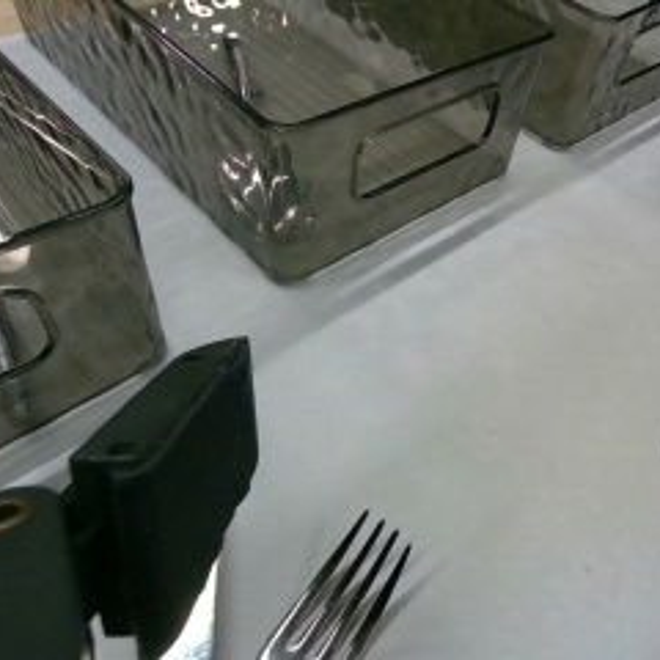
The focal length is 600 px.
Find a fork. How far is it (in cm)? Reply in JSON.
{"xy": [328, 611], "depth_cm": 17.4}
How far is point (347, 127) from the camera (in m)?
0.209
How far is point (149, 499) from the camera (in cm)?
6.4
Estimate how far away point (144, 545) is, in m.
0.065
